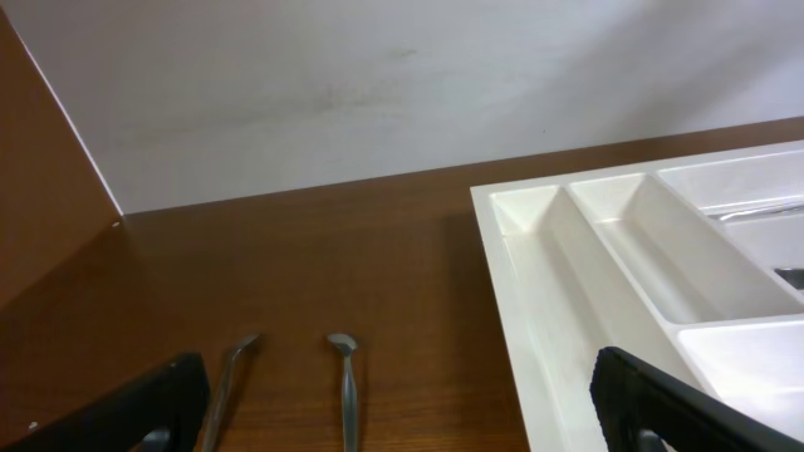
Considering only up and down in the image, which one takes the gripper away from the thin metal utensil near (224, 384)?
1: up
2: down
1
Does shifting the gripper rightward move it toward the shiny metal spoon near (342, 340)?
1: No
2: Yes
1
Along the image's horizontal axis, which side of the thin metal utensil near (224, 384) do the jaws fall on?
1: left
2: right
2
